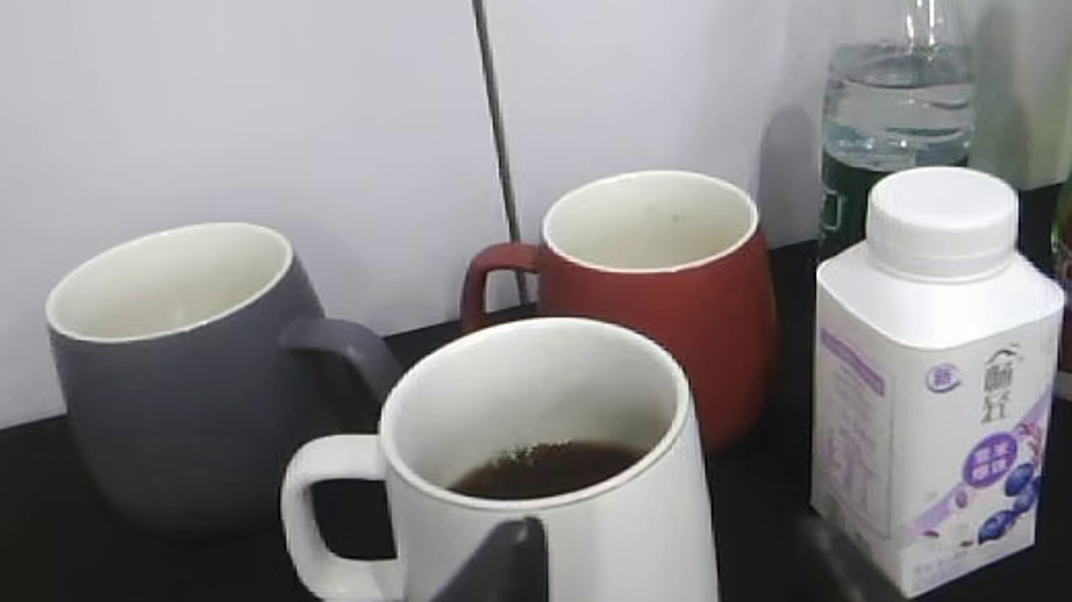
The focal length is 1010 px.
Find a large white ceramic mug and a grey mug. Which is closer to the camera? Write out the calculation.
Large white ceramic mug: pixel (631, 565), depth ≈ 23.7 cm
Grey mug: pixel (182, 332), depth ≈ 30.7 cm
Compare the depths: 23.7 < 30.7
Closer: large white ceramic mug
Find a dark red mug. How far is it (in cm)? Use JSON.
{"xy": [654, 252], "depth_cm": 38.3}
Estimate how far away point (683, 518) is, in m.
0.25
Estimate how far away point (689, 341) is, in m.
0.33
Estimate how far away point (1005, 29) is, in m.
0.47
